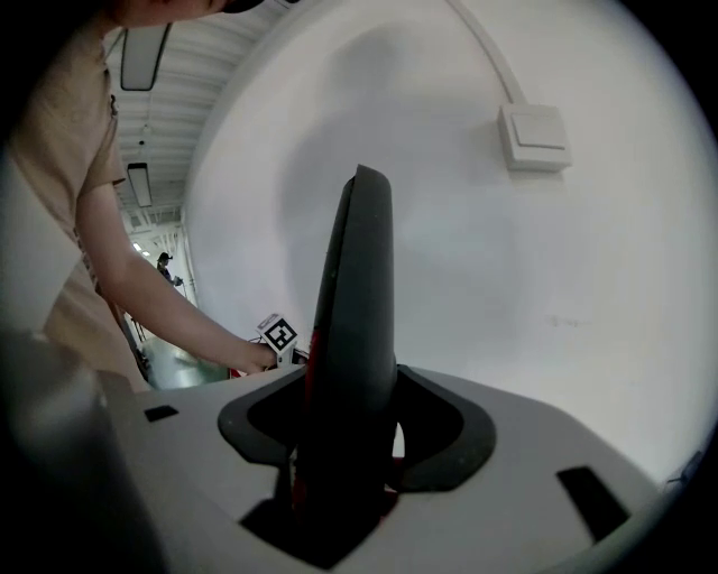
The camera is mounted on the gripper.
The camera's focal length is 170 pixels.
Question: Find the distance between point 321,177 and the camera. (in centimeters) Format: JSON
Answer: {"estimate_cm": 34.1}

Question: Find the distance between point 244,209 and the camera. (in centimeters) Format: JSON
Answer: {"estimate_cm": 57.0}

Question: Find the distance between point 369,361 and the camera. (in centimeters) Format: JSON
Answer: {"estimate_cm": 8.5}

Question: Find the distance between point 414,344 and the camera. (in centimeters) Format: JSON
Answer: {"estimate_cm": 32.5}

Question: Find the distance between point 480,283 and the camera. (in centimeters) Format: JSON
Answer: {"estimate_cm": 23.3}

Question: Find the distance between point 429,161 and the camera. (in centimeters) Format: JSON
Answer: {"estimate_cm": 22.5}

